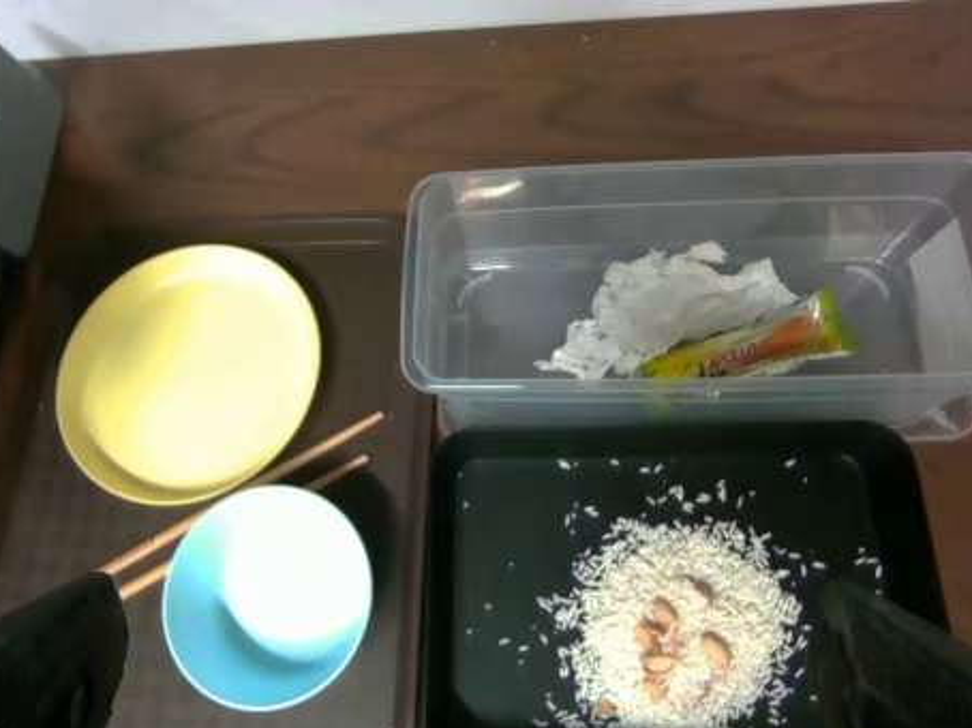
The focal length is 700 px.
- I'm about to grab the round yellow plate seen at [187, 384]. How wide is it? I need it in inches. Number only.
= 7.3
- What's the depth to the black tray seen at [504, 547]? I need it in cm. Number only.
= 42.3
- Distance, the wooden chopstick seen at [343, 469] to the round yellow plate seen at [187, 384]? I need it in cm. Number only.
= 13.2
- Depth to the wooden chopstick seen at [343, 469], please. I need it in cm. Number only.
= 45.0
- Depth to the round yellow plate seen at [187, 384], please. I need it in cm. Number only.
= 48.4
